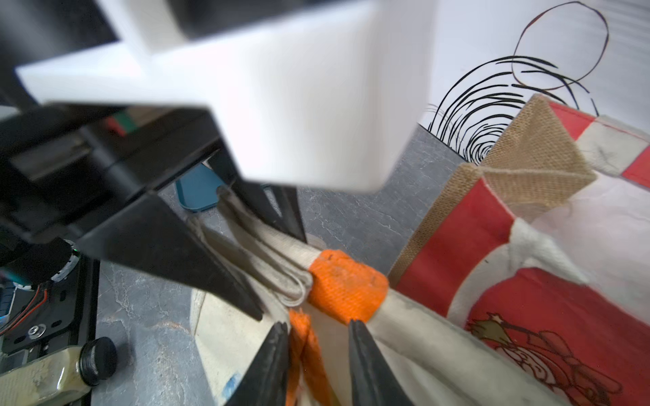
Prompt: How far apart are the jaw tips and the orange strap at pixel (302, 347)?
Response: The straight-line distance between the gripper tips and the orange strap at pixel (302, 347) is 10 mm.

